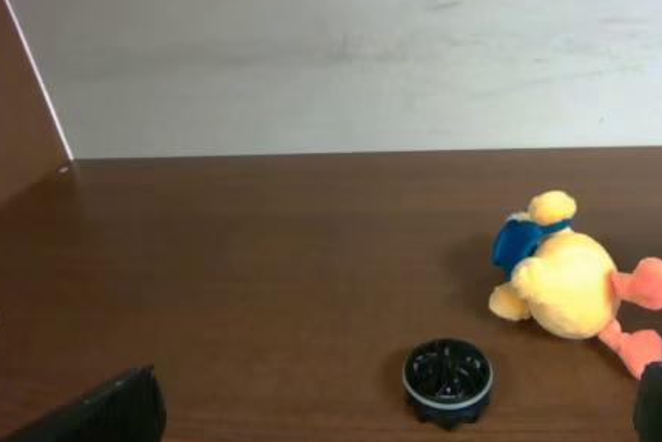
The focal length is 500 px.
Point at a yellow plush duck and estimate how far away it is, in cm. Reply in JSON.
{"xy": [567, 288], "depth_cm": 30.5}
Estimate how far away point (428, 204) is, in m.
0.51
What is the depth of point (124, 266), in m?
0.45
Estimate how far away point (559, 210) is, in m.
0.34
